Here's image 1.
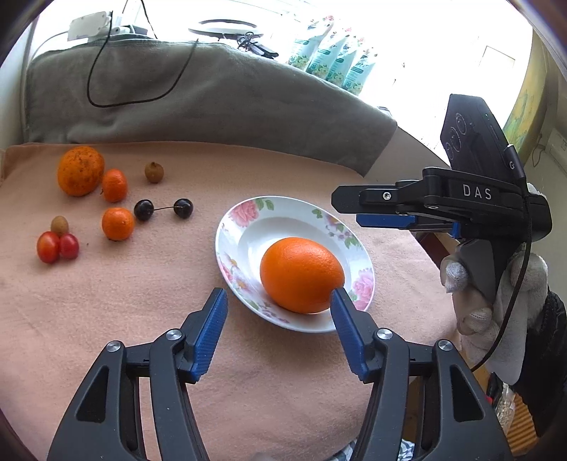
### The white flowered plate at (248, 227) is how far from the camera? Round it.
0.24 m

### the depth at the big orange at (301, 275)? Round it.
0.16 m

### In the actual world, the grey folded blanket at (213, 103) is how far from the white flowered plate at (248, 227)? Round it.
0.22 m

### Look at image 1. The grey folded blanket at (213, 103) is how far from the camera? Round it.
0.29 m

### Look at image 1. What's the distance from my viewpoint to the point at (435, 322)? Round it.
0.25 m

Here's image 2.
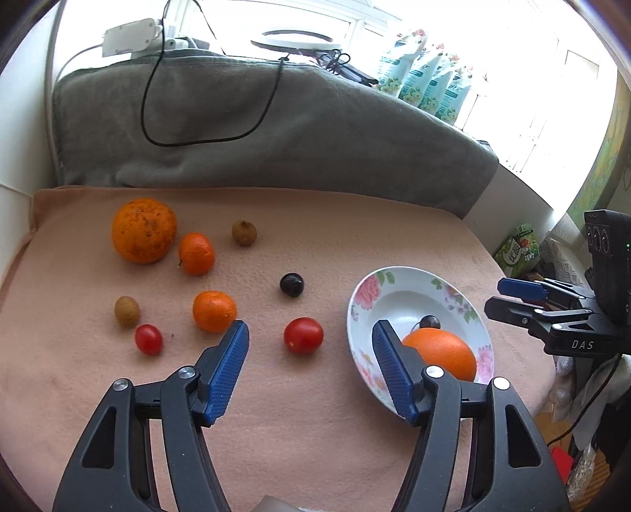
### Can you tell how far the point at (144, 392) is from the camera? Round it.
0.06 m

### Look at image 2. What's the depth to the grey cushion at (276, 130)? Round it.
0.27 m

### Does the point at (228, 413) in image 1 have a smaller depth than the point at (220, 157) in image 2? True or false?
true

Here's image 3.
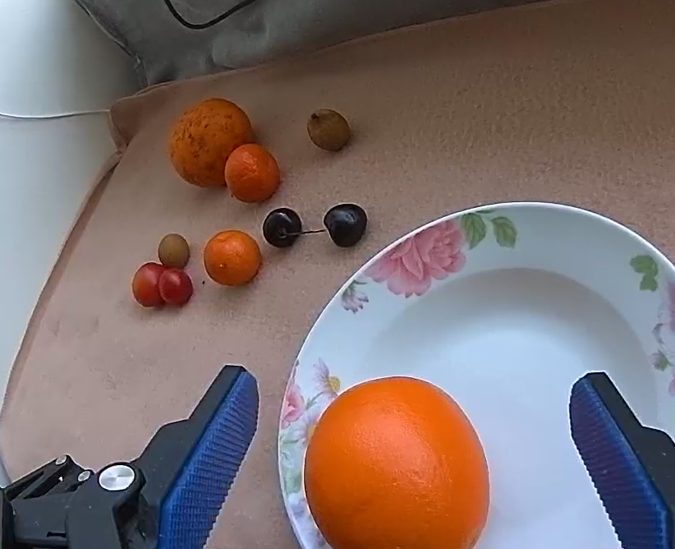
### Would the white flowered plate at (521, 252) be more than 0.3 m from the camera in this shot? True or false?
false

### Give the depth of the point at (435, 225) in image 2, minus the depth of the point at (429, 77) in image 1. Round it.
-0.62 m

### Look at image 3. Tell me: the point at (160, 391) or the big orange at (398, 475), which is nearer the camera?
the big orange at (398, 475)

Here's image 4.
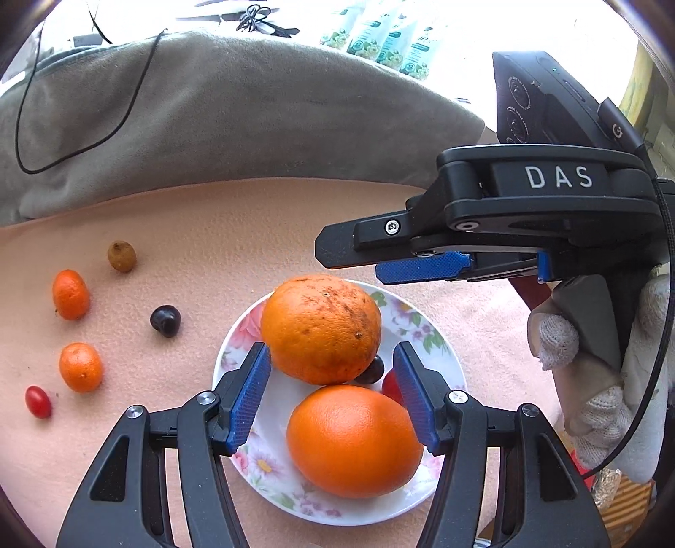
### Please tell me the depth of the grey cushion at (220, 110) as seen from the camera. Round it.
0.19 m

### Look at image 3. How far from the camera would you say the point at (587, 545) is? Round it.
0.14 m

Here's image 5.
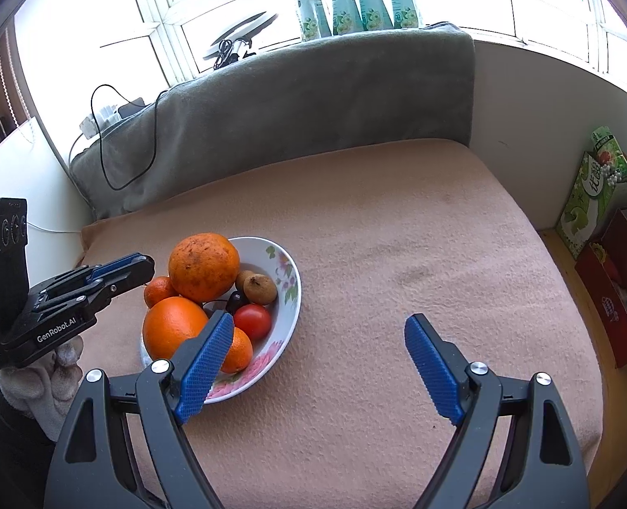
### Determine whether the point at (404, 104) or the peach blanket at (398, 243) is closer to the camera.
the peach blanket at (398, 243)

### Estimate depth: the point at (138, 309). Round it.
0.28 m

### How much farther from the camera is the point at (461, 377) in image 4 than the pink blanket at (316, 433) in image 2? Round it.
0.03 m

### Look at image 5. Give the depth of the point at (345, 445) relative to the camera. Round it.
0.14 m

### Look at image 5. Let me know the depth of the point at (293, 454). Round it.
0.14 m

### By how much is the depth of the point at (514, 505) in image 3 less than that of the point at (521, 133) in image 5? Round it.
0.13 m

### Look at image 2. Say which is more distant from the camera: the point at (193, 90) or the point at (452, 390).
the point at (193, 90)

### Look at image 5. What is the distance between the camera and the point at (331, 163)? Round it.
0.36 m

